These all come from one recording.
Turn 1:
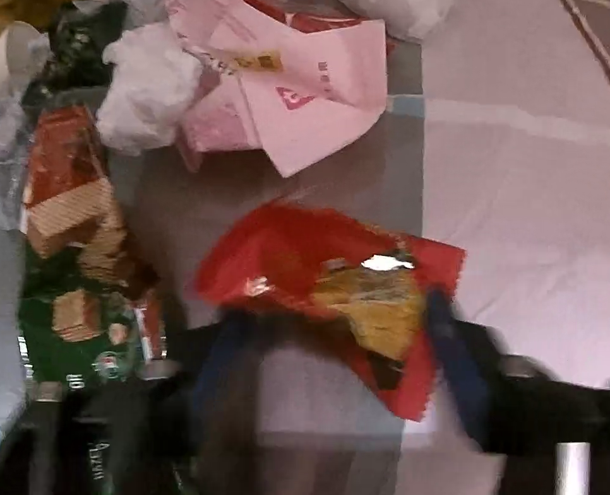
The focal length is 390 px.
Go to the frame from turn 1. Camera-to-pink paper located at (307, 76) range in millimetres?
137
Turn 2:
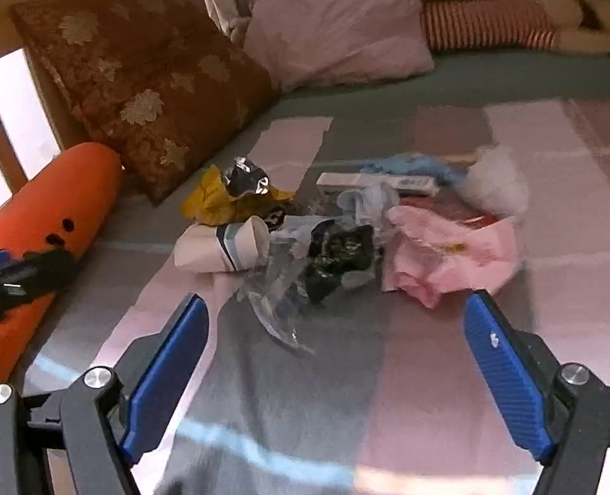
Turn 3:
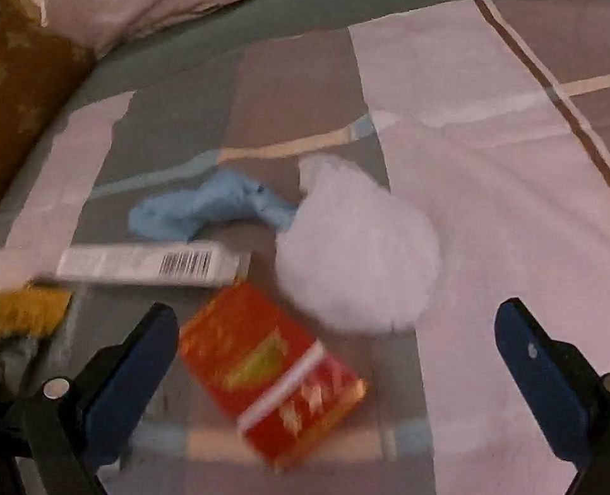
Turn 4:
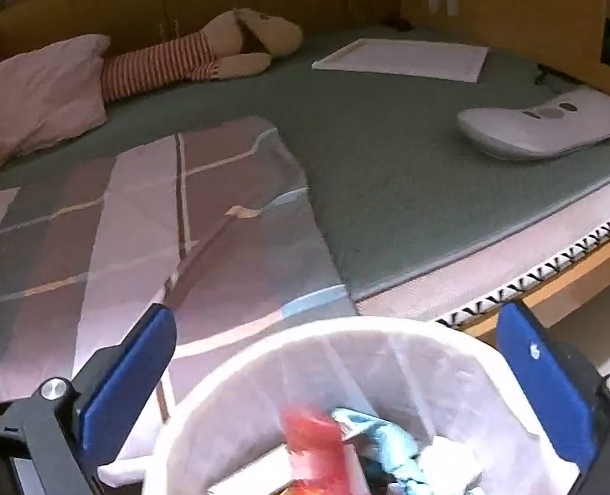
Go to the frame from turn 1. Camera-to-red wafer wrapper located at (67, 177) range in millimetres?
96
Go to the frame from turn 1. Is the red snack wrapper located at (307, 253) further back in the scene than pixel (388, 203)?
no
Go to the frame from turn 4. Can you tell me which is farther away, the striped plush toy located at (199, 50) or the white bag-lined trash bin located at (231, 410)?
striped plush toy
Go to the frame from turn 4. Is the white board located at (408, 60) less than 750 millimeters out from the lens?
no
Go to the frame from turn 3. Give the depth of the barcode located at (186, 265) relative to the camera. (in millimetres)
207
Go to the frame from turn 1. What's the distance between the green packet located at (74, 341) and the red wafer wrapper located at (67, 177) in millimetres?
51
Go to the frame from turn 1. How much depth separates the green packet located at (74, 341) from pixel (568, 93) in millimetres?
76
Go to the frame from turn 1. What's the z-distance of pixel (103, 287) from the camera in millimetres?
113
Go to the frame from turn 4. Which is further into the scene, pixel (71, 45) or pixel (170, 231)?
pixel (71, 45)
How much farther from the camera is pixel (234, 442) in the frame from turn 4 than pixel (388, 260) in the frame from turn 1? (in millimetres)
178
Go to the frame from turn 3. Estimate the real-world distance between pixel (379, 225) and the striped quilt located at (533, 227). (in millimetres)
104
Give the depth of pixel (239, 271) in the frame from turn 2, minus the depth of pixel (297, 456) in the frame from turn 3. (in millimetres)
254
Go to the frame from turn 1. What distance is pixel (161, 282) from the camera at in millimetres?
145
